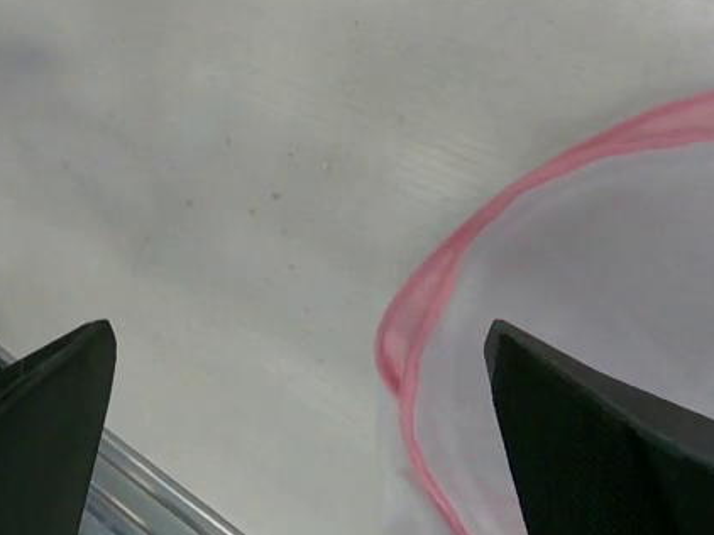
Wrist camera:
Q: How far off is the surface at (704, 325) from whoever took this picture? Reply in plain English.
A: Somewhere near 22.3 centimeters.
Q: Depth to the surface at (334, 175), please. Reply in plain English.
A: Estimated at 26.9 centimeters.
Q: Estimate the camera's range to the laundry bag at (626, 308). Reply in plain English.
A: Somewhere near 23.3 centimeters.
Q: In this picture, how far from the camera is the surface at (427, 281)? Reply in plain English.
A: About 26.5 centimeters.
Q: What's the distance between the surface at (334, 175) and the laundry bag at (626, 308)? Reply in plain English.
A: I get 11.8 centimeters.
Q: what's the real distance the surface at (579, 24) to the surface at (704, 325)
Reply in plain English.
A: They're about 10.5 centimeters apart.
